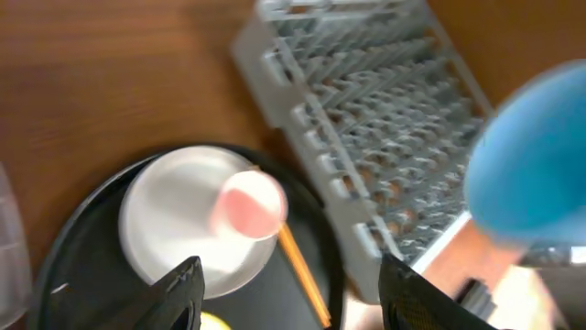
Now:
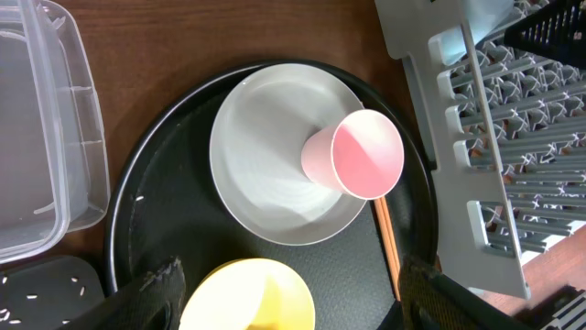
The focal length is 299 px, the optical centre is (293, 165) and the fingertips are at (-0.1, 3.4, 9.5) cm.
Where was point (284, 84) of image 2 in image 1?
[184, 164]
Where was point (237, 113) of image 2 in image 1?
[149, 195]
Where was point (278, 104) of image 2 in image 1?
[183, 181]
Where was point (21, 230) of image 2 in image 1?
out of view
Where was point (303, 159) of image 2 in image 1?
[211, 221]
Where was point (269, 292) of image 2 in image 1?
out of view
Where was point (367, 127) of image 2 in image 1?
[250, 184]
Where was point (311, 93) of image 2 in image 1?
[209, 166]
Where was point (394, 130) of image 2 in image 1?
[273, 181]
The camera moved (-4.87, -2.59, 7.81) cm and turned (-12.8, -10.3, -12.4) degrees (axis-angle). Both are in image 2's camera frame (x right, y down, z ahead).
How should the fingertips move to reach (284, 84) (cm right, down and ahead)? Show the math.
Same point in image 1: (184, 164)
Lens distortion: small
Without the rotation = (184, 164) rotated by (12.8, 10.3, 12.4) degrees = (249, 80)
Disparity in x = 249 - 284 = -35 px
Pixels from centre = 249 - 293 = -44 px
Depth = (focal length * move right - pixels from centre * move ahead) / disparity = (299 * (-4.87) - (-44) * 7.81) / (-35) = (-1456.13 - (-343.64)) / (-35) = -1112.49 / (-35) = 31.8 cm
Right of the camera = (x - centre x) * depth / focal length = (284 - 293) * 31.8 / 299 = -1.0 cm
Down from the camera = (y - centre y) * depth / focal length = (84 - 165) * 31.8 / 299 = -8.6 cm
Offset = (right, down, depth) - fingertips = (-1.0, -8.6, 31.8) - (-0.1, 3.4, 9.5) = (-0.9, -12.0, 22.3) cm
If I closed now, would that point be between the fingertips? no
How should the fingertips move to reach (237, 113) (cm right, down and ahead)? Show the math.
Same point in image 1: (149, 195)
Lens distortion: small, but the parallax is too slight for a reliable depth
Depth ~ 30.1 cm
Right of the camera = (x - centre x) * depth / focal length = (237 - 293) * 30.1 / 299 = -5.6 cm
Down from the camera = (y - centre y) * depth / focal length = (113 - 165) * 30.1 / 299 = -5.2 cm
Offset = (right, down, depth) - fingertips = (-5.6, -5.2, 30.1) - (-0.1, 3.4, 9.5) = (-5.5, -8.6, 20.6) cm
If I closed now, would that point be between the fingertips? no
